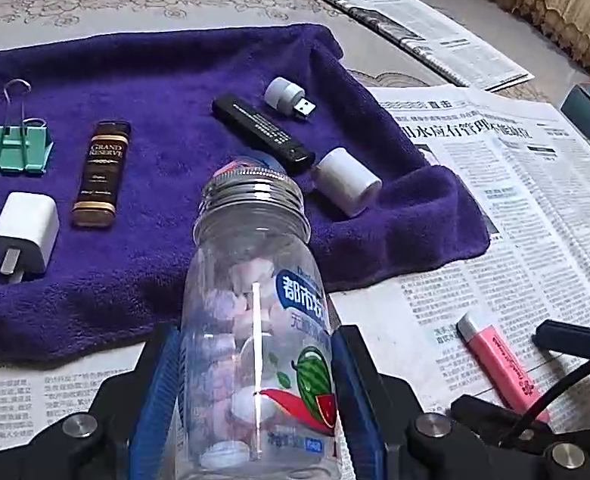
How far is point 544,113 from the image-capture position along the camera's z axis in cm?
47.4

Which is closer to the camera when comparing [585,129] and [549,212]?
[549,212]

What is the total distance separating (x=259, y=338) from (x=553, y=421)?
21.6cm

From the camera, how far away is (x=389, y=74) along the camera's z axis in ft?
1.403

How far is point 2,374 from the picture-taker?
16.8 centimetres

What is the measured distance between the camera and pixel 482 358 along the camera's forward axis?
0.232m

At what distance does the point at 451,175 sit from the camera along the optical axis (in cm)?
26.7

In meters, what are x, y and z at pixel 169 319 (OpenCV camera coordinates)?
(-0.054, 0.035, 0.197)

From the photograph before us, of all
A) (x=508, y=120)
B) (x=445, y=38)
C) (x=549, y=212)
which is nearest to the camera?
(x=549, y=212)

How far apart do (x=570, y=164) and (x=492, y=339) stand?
28.3cm

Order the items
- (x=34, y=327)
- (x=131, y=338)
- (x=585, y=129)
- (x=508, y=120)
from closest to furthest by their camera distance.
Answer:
(x=34, y=327) → (x=131, y=338) → (x=508, y=120) → (x=585, y=129)

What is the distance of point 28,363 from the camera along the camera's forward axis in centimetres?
17.5

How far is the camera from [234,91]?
335 mm

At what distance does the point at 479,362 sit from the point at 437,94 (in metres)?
0.275

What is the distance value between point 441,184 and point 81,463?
0.241m

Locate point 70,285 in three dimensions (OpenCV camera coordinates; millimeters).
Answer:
(-88, 18, 168)

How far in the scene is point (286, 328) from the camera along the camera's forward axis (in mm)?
97

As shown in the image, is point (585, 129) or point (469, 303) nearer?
point (469, 303)

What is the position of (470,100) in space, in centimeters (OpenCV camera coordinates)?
(17.5, -13.5, 42.2)

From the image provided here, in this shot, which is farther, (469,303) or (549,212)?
(549,212)

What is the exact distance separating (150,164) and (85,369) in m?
0.131

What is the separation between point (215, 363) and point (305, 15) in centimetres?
48.1

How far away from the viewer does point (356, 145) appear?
320 mm
